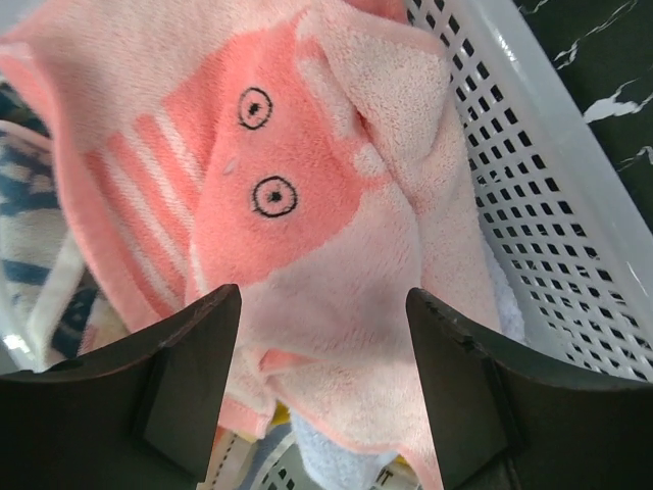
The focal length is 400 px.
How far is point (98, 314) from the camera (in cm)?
20.4
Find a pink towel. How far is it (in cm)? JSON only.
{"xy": [268, 147], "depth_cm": 18.0}
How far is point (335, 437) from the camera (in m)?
0.203
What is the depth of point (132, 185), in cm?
21.2
